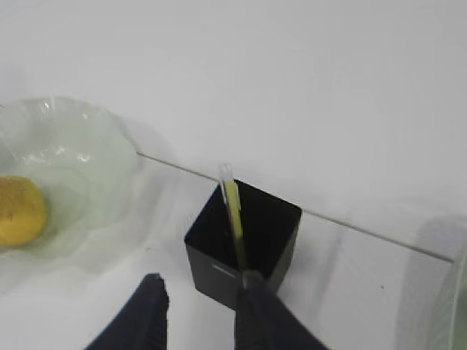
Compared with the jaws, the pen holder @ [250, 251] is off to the right.
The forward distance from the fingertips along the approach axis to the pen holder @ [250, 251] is 27 cm.
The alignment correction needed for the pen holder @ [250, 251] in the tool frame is 6 cm to the right and 16 cm down.
